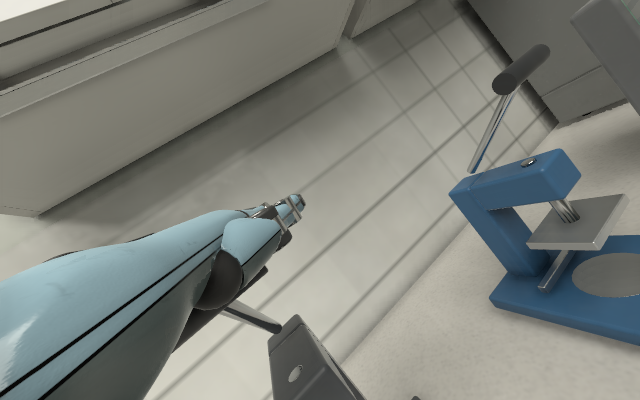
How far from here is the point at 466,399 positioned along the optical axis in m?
0.326

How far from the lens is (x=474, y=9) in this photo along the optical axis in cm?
81.9

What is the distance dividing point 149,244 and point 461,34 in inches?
43.37

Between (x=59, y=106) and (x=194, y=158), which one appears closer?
(x=59, y=106)

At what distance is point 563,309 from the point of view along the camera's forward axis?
0.310 meters

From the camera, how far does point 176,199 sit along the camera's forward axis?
0.531m

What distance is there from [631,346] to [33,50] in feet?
2.324

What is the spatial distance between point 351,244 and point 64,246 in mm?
588

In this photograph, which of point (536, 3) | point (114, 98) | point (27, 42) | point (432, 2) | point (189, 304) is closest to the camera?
point (189, 304)

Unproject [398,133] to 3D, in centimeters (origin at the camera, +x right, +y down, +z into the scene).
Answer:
(22.7, -19.2, 70.5)

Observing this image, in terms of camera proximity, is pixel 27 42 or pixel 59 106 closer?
pixel 27 42

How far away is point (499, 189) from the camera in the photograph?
1.074ft

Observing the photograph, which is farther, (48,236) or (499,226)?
(48,236)

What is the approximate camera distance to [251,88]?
59.2cm

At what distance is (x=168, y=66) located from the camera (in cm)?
38.2

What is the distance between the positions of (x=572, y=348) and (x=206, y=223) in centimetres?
43.7

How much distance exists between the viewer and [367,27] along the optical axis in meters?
0.733

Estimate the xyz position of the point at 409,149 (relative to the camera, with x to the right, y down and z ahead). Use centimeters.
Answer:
(25.9, -14.6, 70.5)

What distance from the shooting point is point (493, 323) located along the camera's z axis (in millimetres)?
393

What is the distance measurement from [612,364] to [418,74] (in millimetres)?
756

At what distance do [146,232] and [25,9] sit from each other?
1.248 ft

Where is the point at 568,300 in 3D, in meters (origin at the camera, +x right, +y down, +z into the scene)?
(0.321, 0.130, 0.315)

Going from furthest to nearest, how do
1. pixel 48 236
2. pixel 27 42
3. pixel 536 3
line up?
1. pixel 536 3
2. pixel 48 236
3. pixel 27 42
